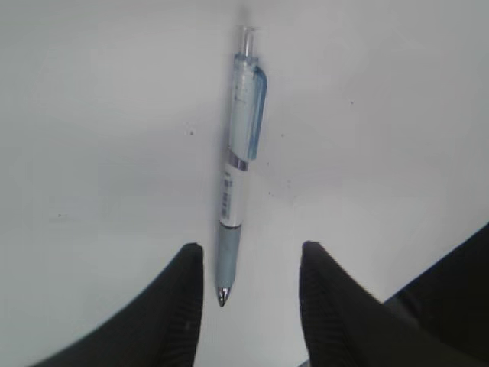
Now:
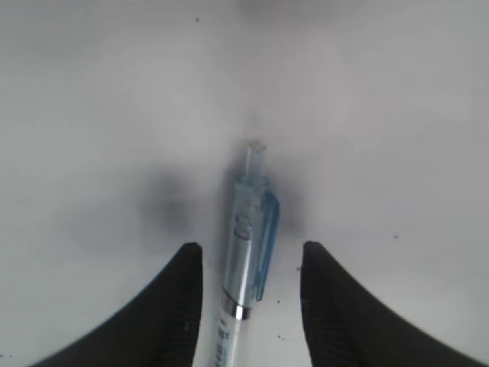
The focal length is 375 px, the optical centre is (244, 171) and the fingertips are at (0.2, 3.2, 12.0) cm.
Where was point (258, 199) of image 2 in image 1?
[251, 70]
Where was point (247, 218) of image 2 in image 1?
[244, 85]
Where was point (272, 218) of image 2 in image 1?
[262, 88]
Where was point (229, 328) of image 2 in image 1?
[232, 177]
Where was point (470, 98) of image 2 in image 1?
out of view
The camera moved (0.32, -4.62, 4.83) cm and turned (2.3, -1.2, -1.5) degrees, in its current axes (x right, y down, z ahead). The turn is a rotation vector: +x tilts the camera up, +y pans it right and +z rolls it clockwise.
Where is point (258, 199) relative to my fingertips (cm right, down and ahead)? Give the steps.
In image 1: (251, 70)
Lens distortion: small
With the camera's turn undone = (251, 70) rotated by (-2.3, 1.2, 1.5) degrees = (261, 86)
Parallax in y = 86 − 199 = -113 px
Pixels from centre = 86 − 171 = -85 px
Depth = (focal length × move down − pixels from centre × move ahead) ÷ parallax = (375 × (-4.62) − (-85) × 4.83) ÷ (-113) = (-1732.5 − (-410.55)) ÷ (-113) = -1321.95 ÷ (-113) = 11.7 cm
Right of the camera = (x − centre x) × depth ÷ focal length = (258 − 244) × 11.7 ÷ 375 = 0.4 cm
Down from the camera = (y − centre y) × depth ÷ focal length = (199 − 171) × 11.7 ÷ 375 = 0.9 cm
From the fingertips = (right, down, depth) − fingertips = (0.4, 0.9, 11.7) − (0.2, 3.2, 12.0) = (0.2, -2.3, -0.3) cm
Would closing now pinch that exact spot? no
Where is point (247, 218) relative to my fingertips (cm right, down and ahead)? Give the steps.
In image 1: (244, 85)
Lens distortion: small
With the camera's turn undone = (244, 85) rotated by (-2.3, 1.2, 1.5) degrees = (254, 101)
Parallax in y = 101 − 218 = -117 px
Pixels from centre = 101 − 171 = -70 px
Depth = (focal length × move down − pixels from centre × move ahead) ÷ parallax = (375 × (-4.62) − (-70) × 4.83) ÷ (-117) = (-1732.5 − (-338.1)) ÷ (-117) = -1394.4 ÷ (-117) = 11.9 cm
Right of the camera = (x − centre x) × depth ÷ focal length = (247 − 244) × 11.9 ÷ 375 = 0.1 cm
Down from the camera = (y − centre y) × depth ÷ focal length = (218 − 171) × 11.9 ÷ 375 = 1.5 cm
From the fingertips = (right, down, depth) − fingertips = (0.1, 1.5, 11.9) − (0.2, 3.2, 12.0) = (-0.1, -1.7, -0.1) cm
Would closing now pinch that exact spot? maybe
